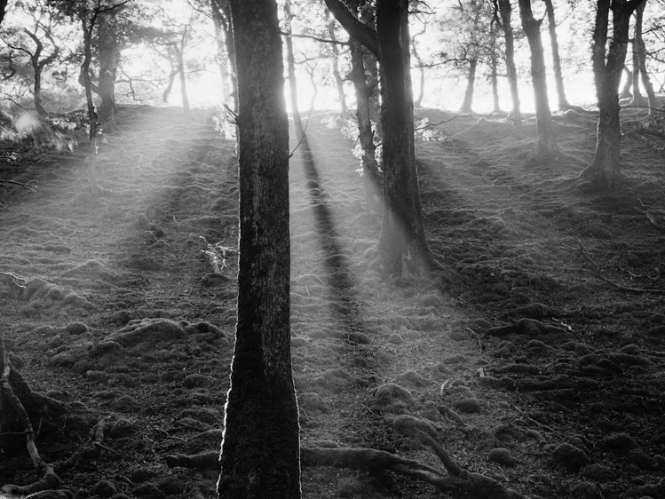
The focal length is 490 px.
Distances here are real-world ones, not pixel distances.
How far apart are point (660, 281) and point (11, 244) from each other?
17919 mm

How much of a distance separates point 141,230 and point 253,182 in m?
13.8

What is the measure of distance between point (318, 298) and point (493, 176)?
40.3ft

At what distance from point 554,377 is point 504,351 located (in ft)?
4.06

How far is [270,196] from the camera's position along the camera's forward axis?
15.4 feet

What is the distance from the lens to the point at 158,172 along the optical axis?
23.9 m

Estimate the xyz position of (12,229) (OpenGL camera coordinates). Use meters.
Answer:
(-10.79, 0.67, -16.46)

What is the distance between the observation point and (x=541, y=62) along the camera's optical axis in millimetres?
20070

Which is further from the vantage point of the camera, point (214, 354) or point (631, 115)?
point (631, 115)

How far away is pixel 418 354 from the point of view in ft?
31.0

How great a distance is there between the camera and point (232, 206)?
792 inches

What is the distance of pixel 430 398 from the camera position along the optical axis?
787 cm

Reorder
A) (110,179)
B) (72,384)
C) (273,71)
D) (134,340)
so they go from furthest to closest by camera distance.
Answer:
(110,179) → (134,340) → (72,384) → (273,71)

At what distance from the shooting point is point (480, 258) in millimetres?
13481

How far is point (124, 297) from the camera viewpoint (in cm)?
1196

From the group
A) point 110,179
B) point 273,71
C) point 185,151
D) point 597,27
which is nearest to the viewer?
point 273,71

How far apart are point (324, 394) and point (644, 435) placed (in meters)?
4.58

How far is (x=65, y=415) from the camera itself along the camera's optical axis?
6921mm

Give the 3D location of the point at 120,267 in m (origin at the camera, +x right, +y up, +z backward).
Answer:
(-6.10, -0.52, -14.02)

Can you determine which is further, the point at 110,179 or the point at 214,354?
the point at 110,179

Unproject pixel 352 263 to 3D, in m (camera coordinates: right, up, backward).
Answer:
(0.56, -0.40, -14.06)

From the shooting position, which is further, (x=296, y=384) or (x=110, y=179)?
(x=110, y=179)

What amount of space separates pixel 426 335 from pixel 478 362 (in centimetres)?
144
